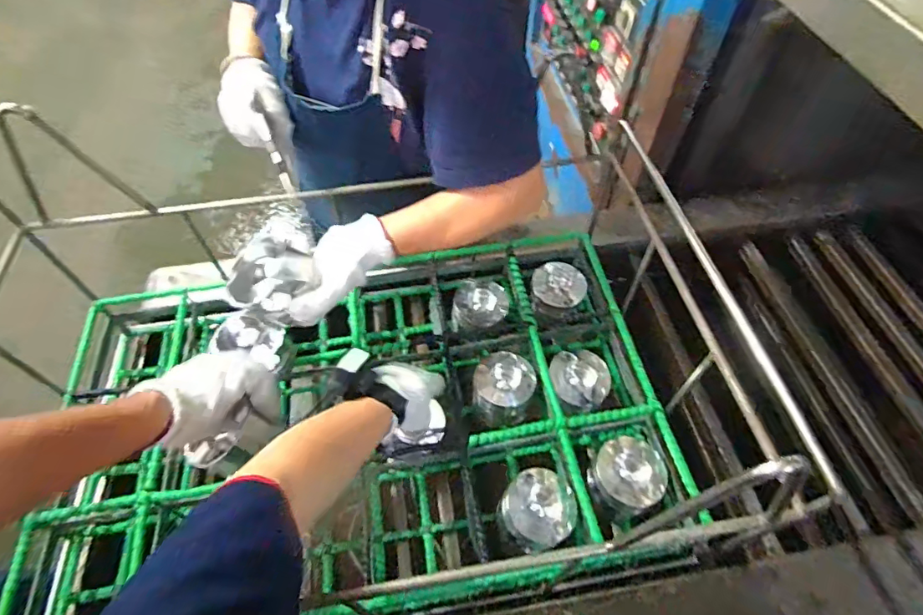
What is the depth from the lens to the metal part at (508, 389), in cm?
75.3
